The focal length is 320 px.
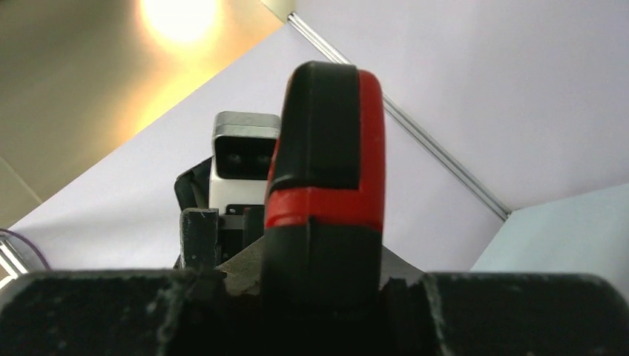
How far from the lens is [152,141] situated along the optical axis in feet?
2.98

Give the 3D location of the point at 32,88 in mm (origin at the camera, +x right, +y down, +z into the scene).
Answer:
(-1157, -365, 1280)

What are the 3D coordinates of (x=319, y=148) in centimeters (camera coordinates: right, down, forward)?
(0.0, -0.6, 7.0)

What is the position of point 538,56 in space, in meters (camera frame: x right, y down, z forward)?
(0.428, -0.236, 0.610)

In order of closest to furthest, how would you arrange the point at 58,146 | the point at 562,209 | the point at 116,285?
the point at 116,285 < the point at 562,209 < the point at 58,146

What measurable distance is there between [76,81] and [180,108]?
71.8cm

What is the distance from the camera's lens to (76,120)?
1.26 m

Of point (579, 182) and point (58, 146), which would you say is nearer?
point (579, 182)

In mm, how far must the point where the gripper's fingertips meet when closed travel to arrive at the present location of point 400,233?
843

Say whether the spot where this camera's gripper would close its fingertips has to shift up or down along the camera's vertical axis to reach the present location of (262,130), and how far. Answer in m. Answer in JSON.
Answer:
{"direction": "up", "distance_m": 0.047}

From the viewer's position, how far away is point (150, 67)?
1372 millimetres

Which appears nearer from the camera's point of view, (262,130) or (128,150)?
(262,130)

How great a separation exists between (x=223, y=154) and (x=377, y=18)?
0.78m

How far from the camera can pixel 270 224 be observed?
69mm

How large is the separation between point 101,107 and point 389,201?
1.20 m

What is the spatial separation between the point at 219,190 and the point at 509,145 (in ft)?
2.67

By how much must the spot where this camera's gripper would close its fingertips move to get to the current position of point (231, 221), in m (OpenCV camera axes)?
(-0.055, 0.010, 0.058)

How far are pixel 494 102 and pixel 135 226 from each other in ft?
3.13

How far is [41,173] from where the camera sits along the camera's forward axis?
1169 millimetres

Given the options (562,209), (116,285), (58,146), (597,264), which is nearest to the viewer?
(116,285)

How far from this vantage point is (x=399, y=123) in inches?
41.15

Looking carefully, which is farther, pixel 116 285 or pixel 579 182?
pixel 579 182

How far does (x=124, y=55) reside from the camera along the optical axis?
54.26 inches

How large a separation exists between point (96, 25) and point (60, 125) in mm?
511

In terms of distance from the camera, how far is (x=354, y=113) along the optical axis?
0.245 feet

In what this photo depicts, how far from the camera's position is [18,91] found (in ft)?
4.17

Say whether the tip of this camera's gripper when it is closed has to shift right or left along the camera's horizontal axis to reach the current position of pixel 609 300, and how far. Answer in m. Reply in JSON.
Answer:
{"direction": "right", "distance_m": 0.031}
